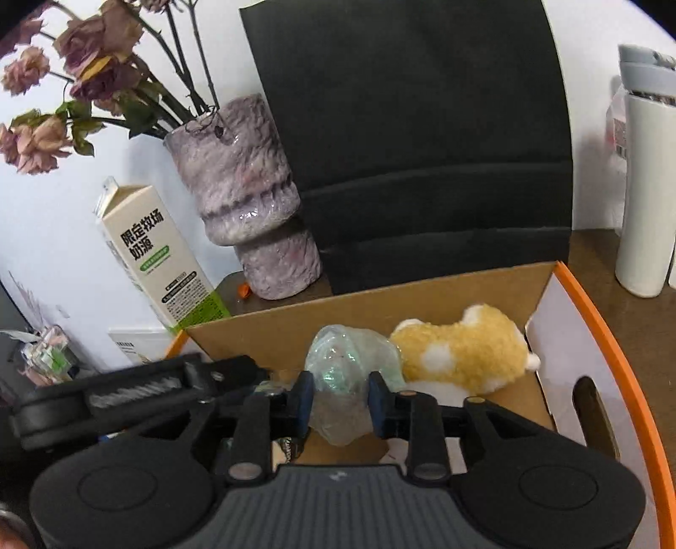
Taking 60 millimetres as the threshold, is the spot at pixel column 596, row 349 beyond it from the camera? Yep.
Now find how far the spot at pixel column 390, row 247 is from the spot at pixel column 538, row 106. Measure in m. Around 0.191 metres.
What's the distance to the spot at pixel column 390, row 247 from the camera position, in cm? Around 29.7 centimetres.
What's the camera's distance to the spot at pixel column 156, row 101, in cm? Around 22.8 centimetres.
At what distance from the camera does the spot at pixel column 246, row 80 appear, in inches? Around 11.3 inches.
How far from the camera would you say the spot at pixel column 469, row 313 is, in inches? Around 7.9 inches.
